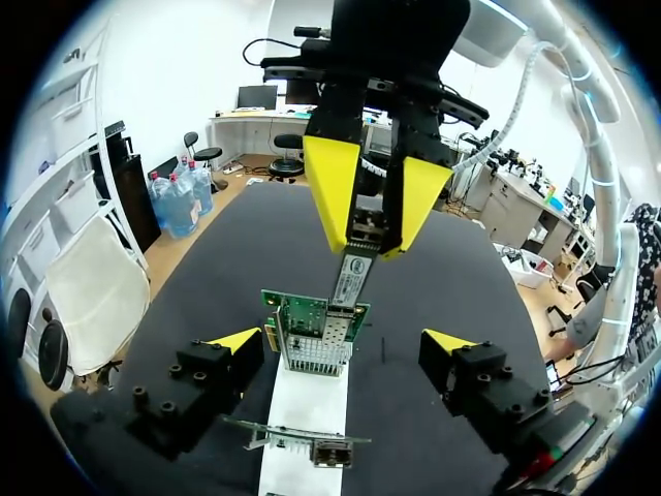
Am I right that the spot at pixel (x=499, y=222) is closer to the camera than the slim metal optical module at pixel (x=354, y=278), or not? No
Am I right that the spot at pixel (x=423, y=183) is closer to the camera than the spot at pixel (x=276, y=406), or not? Yes
Am I right that the spot at pixel (x=417, y=127) is closer to the camera than the spot at pixel (x=224, y=181), or not? Yes
Am I right that the spot at pixel (x=200, y=257) is closer to the camera than the spot at pixel (x=328, y=183), or not? No
